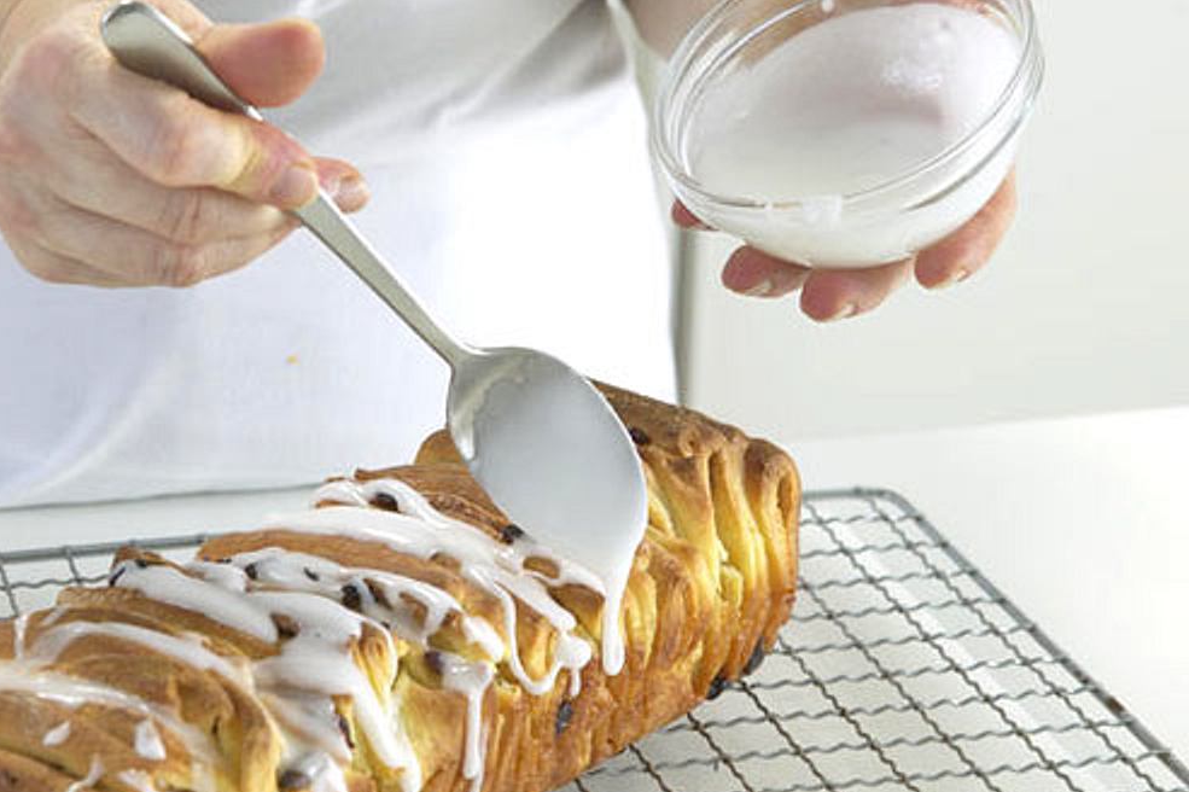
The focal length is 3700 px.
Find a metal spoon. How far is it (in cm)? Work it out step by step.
Pixel: (489, 388)
Endpoints: (120, 5), (633, 553)
Size in pixels = √((633 - 120)² + (553 - 5)²) = 751 px
Actual size ≈ 20.4 cm
Distance from the camera = focal length · actual size / size in pixels = 3700 · 20.4 / 751 = 100.5 cm
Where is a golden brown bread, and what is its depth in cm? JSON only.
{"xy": [233, 721], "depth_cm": 91.0}
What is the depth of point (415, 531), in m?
0.999
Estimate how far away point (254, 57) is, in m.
0.891
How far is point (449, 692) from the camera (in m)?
0.949
